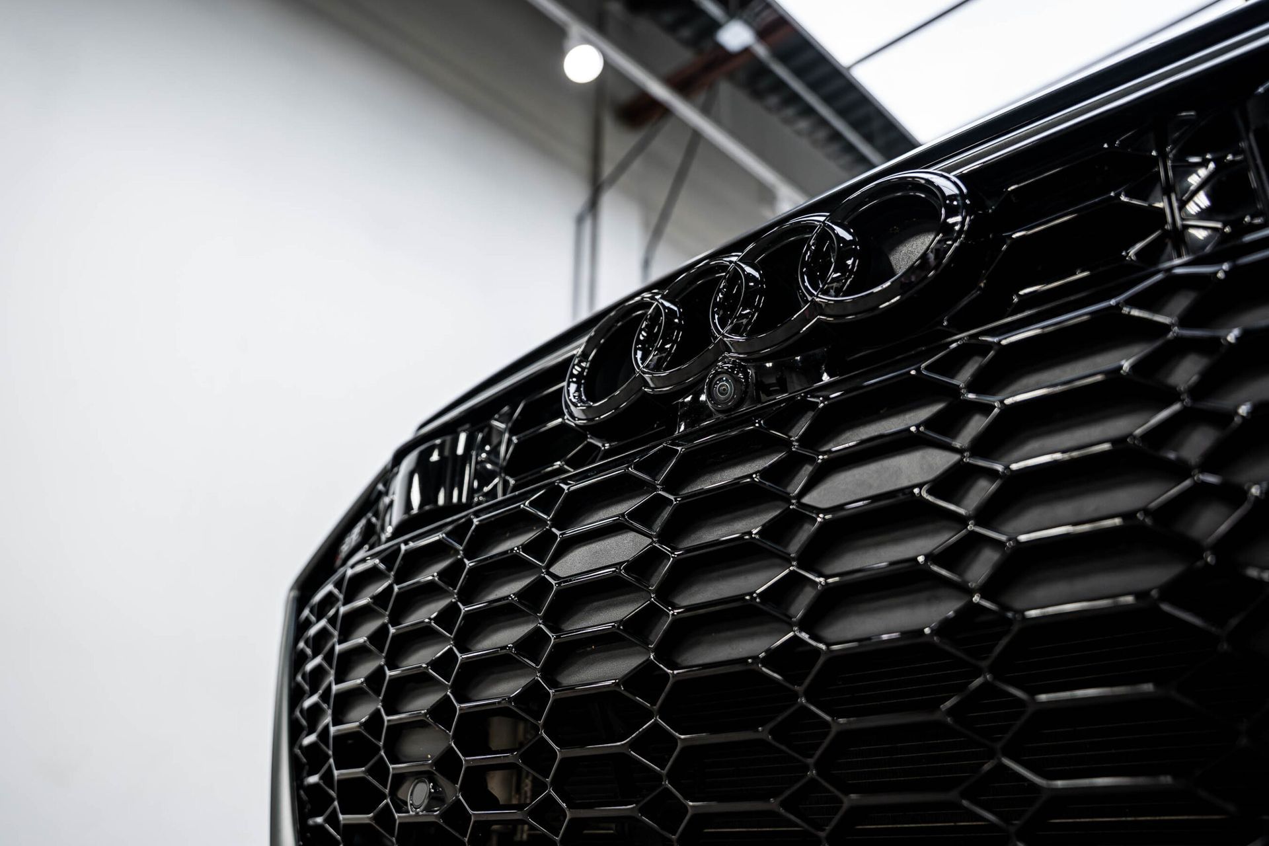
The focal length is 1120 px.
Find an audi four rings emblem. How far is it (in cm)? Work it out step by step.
Pixel: (773, 297)
Edges: (564, 404), (967, 198)
Span in pixels = sqrt((967 - 564)^2 + (404 - 198)^2) = 453 px
Actual span: about 27.0 cm
Depth = focal length * actual span / span in pixels = 1120 * 27.0 / 453 = 66.8 cm
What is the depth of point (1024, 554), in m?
0.526
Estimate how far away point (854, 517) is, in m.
0.586
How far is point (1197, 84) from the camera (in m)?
0.545
